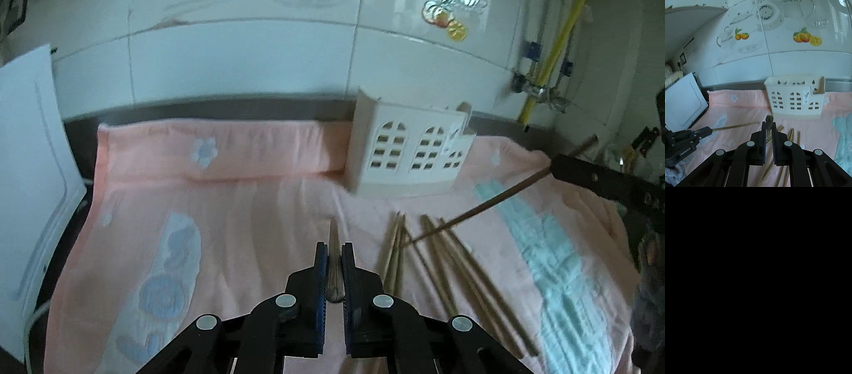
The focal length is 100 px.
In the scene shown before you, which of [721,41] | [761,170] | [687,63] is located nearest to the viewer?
[761,170]

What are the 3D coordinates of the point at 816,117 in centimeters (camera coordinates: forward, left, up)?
(29.8, -20.3, -8.2)

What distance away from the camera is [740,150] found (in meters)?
0.066

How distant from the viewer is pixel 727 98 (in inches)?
19.91

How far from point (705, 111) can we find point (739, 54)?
395 millimetres

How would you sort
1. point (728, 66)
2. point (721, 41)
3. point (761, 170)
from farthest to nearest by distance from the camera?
point (728, 66)
point (721, 41)
point (761, 170)

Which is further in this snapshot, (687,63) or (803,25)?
(687,63)

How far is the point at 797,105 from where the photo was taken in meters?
0.297

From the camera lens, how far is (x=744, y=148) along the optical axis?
0.067 metres

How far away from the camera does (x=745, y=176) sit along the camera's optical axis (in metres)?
0.043

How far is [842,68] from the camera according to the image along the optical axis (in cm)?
25.6

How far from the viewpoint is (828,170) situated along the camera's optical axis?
3.8cm

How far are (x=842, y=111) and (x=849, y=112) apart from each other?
38mm

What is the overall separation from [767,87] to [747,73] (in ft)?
0.529

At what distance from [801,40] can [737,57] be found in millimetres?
270

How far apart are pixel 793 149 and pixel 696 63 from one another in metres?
0.668

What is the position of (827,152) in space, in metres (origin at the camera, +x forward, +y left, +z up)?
(0.183, -0.189, -0.162)

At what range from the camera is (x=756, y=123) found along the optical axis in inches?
14.49

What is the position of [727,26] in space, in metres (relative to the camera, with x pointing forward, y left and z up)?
(0.335, 0.139, 0.287)

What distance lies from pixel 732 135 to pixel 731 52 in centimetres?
34.3

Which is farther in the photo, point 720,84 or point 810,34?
point 720,84

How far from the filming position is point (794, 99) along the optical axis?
290 mm

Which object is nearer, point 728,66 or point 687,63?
point 728,66
